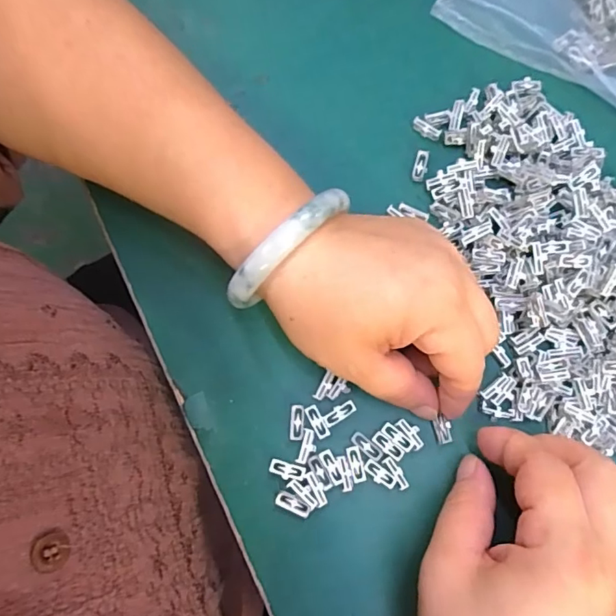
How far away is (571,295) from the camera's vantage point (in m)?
0.23

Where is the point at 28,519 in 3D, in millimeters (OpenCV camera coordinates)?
(-97, 75, 179)

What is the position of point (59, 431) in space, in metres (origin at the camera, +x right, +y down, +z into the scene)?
(-0.093, 0.048, 0.195)

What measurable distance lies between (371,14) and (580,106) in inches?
5.11

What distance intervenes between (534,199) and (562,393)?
0.319 ft

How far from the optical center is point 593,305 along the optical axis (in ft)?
0.77

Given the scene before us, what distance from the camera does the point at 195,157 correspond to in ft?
0.68

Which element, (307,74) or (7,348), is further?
(307,74)

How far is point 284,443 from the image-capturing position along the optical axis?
23.6 centimetres

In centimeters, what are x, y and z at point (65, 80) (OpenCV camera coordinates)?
(-9.4, -8.8, 21.0)

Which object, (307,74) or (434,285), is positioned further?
(307,74)

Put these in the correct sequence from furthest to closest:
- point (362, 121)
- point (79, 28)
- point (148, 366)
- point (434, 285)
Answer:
1. point (362, 121)
2. point (148, 366)
3. point (79, 28)
4. point (434, 285)

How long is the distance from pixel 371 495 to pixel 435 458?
0.04 m

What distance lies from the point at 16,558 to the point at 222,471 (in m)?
0.09

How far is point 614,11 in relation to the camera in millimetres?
282

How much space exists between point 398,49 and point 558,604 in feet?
0.93

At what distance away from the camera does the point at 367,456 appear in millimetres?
229

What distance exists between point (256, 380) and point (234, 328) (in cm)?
2.8

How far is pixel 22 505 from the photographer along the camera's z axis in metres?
0.18

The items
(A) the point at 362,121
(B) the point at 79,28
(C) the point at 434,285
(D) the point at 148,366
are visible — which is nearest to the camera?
(C) the point at 434,285

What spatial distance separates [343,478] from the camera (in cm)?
22.7

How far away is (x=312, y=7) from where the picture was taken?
0.30m
